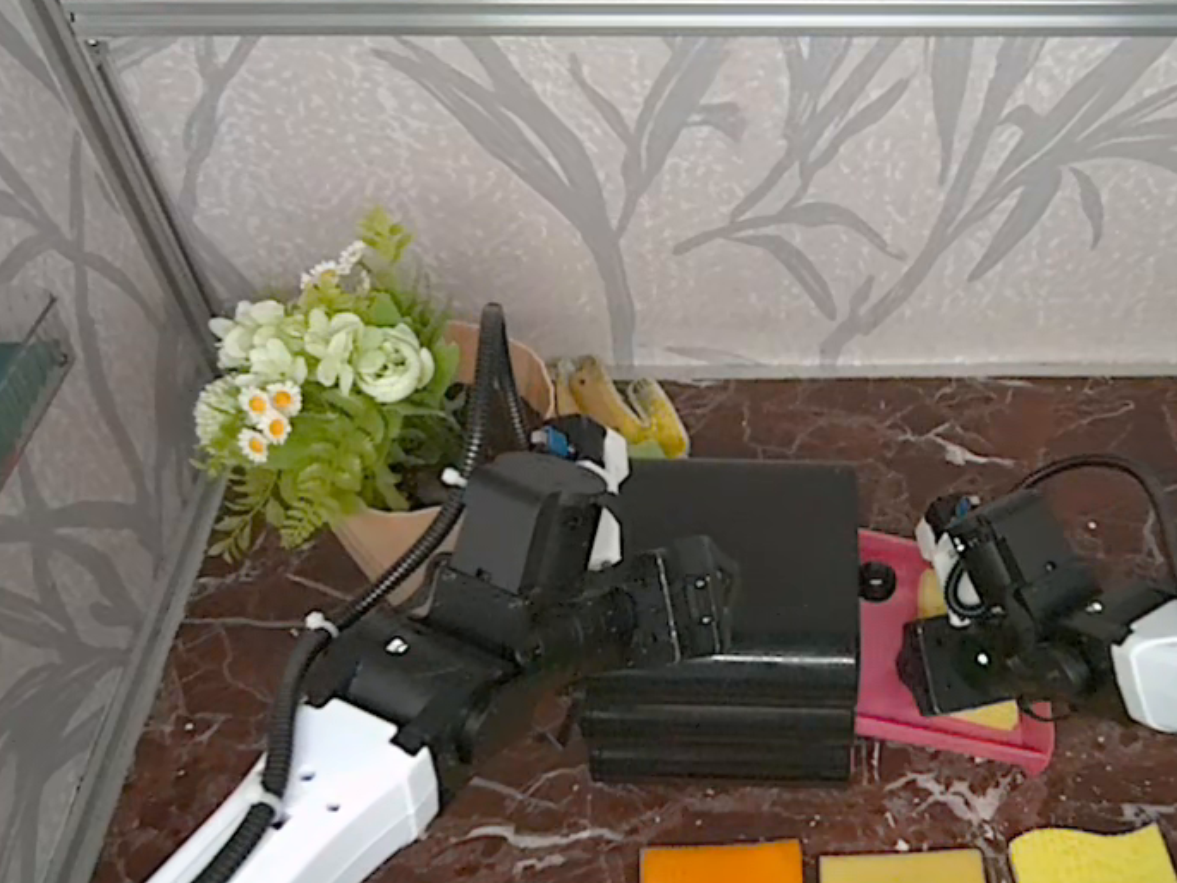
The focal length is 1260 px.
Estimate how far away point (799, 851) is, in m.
0.918
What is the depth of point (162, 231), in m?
1.096
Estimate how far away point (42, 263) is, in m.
0.979
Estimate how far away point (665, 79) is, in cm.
103.0
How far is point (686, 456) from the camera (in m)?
1.163
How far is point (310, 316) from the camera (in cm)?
81.0
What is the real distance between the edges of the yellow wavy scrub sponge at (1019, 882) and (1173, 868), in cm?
11.0
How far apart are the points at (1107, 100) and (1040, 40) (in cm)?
8.5
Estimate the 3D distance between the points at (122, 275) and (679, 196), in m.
0.484
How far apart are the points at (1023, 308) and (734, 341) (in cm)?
28.2
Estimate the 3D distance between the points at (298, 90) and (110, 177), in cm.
17.7
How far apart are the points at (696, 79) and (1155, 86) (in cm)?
37.8
